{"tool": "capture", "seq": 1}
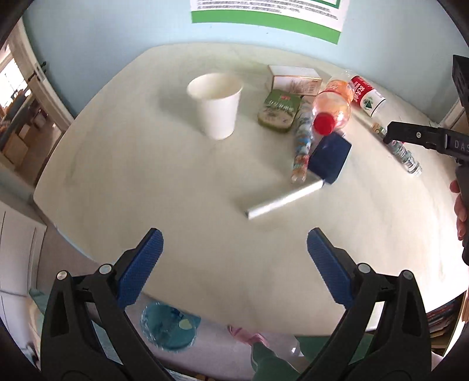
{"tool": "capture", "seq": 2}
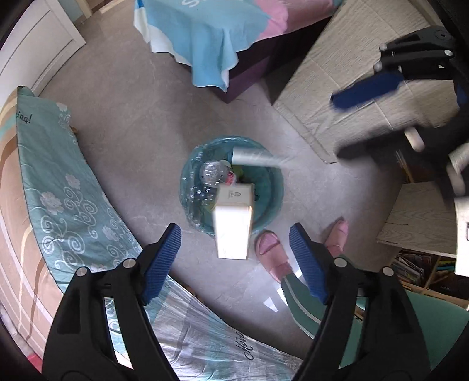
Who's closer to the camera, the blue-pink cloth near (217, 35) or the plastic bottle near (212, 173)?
the blue-pink cloth
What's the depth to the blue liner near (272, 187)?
around 47 cm
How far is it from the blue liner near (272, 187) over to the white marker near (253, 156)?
around 10 cm
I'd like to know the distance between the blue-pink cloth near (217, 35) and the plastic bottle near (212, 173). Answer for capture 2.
around 32 cm
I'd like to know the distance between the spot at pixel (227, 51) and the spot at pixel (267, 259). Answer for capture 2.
around 69 cm
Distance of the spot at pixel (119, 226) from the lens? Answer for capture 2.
around 49 cm
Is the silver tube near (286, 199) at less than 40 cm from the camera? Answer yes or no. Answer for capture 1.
yes
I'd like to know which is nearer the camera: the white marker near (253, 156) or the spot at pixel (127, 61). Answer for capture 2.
the white marker near (253, 156)
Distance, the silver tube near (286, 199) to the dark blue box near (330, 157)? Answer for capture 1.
around 10 cm
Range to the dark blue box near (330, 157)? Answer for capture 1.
around 24 cm
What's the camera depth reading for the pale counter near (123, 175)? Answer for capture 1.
around 25 cm
